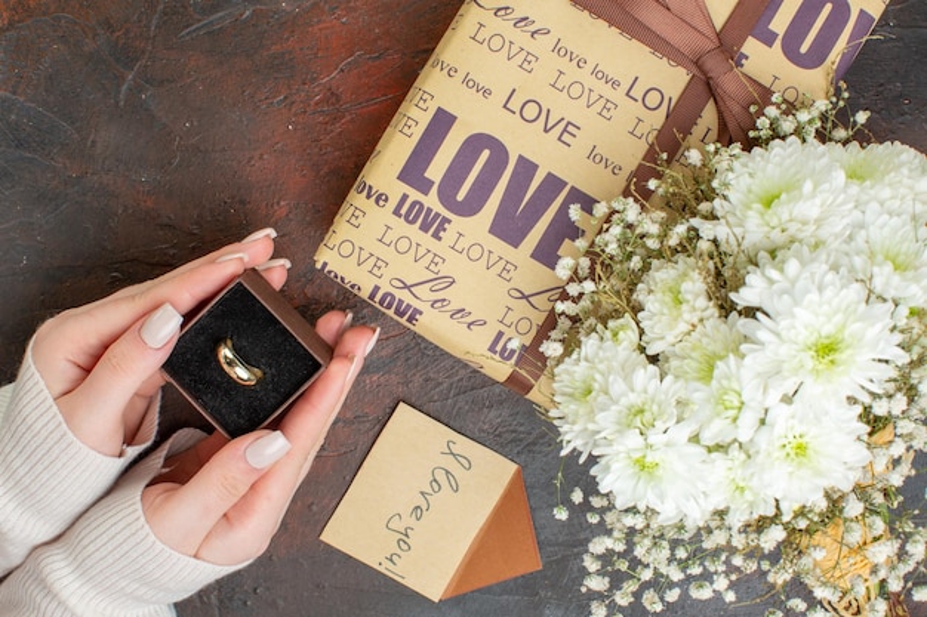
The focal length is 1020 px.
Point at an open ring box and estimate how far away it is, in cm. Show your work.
Position in the image: (246, 357)
Endpoints: (193, 404), (295, 309)
Span in the image = √((295 − 193)² + (404 − 309)²) = 139 px
Physical span ≈ 6.7 cm
Depth = focal length × physical span ÷ span in the image = 1020 × 6.7 ÷ 139 = 49.2 cm
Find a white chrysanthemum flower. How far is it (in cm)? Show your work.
Position in the image: (818, 335)
Endpoints: (732, 296), (904, 361)
Span in the image = √((904 − 732)² + (361 − 296)²) = 184 px
Physical span ≈ 7.0 cm
Depth = focal length × physical span ÷ span in the image = 1020 × 7.0 ÷ 184 = 38.8 cm
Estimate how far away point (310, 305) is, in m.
0.59
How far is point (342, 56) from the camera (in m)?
0.59
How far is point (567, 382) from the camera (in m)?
0.43
